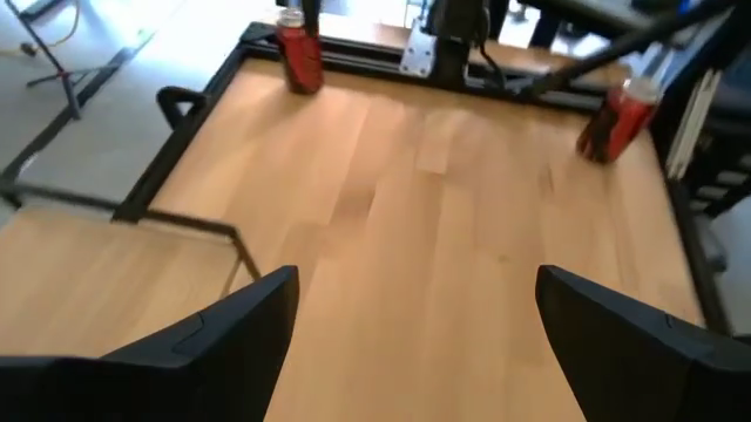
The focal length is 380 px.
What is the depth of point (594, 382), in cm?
8.0
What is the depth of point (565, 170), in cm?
57.8
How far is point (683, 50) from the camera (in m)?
0.611
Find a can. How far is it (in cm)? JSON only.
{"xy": [298, 42], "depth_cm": 55.7}
